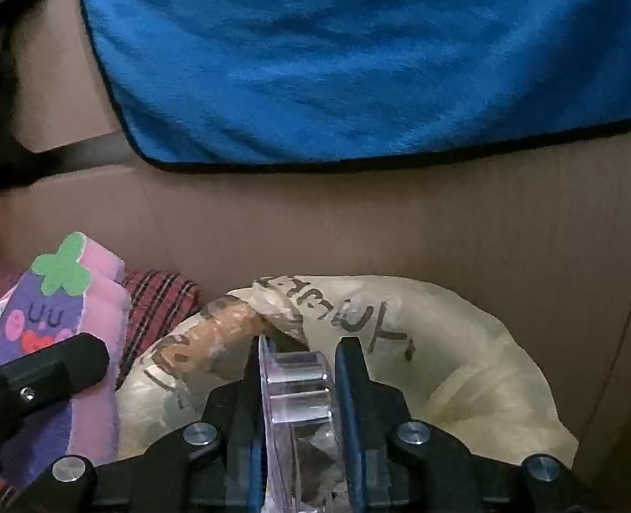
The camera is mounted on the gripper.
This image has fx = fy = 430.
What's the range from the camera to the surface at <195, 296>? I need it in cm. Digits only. 34.5
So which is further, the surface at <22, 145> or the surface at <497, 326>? surface at <22, 145>
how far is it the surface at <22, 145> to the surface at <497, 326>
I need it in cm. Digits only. 40.6
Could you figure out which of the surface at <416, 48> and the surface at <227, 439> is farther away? surface at <416, 48>
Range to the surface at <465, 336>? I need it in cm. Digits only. 22.2
